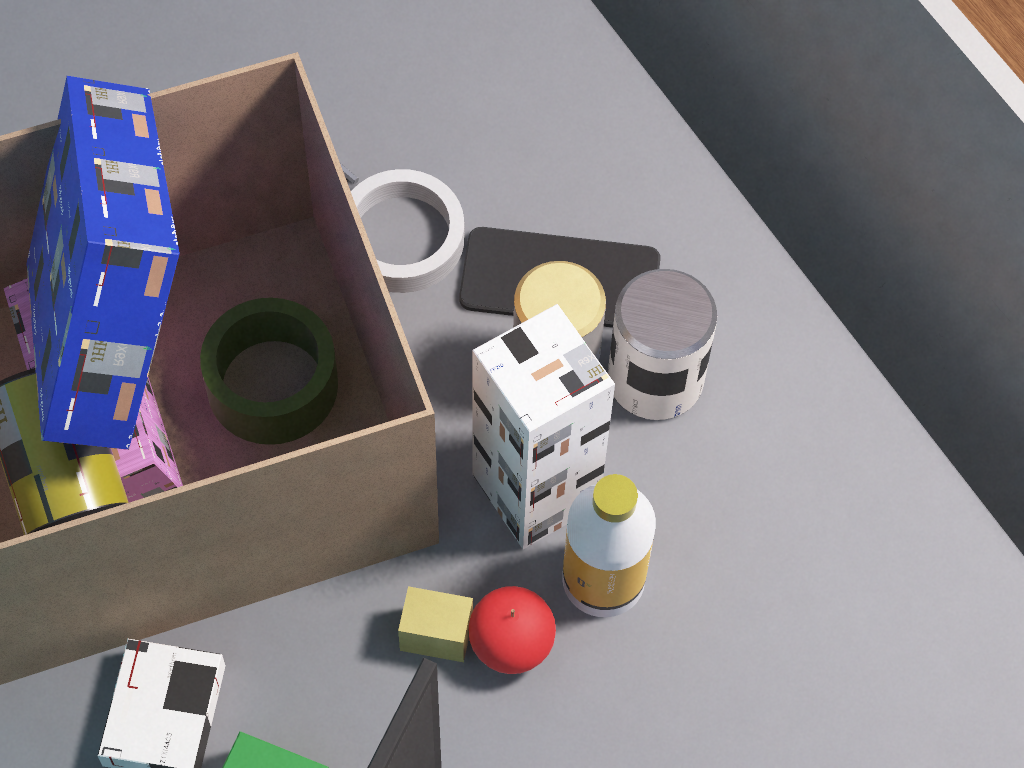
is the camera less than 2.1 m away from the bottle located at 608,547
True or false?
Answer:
true
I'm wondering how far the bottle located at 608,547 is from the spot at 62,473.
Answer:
roughly 0.4 m
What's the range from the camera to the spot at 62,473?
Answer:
roughly 1.5 m
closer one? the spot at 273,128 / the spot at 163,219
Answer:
the spot at 163,219
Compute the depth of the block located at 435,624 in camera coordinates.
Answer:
roughly 1.6 m
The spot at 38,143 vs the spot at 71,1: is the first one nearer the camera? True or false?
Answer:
true
